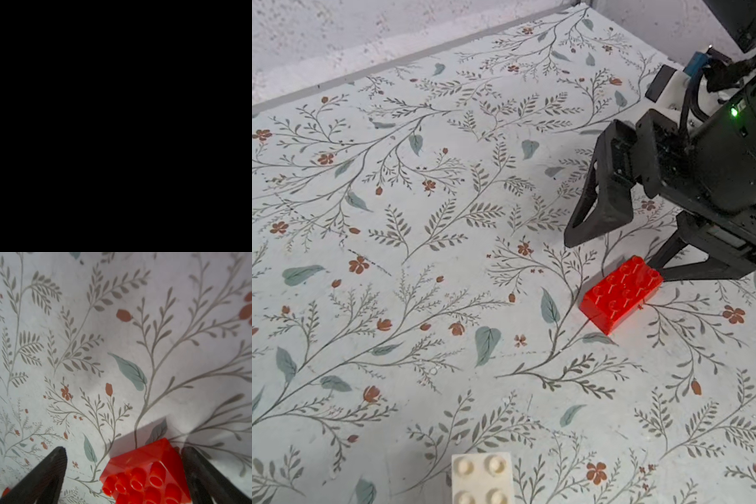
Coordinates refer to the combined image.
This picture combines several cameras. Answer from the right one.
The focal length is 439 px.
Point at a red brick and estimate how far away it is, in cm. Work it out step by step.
Position in the image: (621, 293)
Opposite edges: (590, 320), (648, 266)
Size in pixels = sqrt((648 - 590)^2 + (320 - 266)^2) = 79 px
True size ≈ 6.3 cm
Distance from the camera = focal length * true size / size in pixels = 439 * 6.3 / 79 = 35.0 cm
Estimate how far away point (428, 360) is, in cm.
31.6
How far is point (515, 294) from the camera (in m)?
0.35
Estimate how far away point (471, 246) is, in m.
0.37
